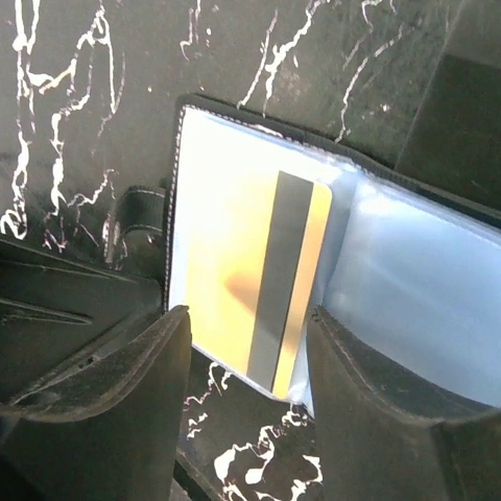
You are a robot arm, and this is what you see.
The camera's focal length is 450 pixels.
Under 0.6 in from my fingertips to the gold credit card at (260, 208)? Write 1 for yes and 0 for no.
0
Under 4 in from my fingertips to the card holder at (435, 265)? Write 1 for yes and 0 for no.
1
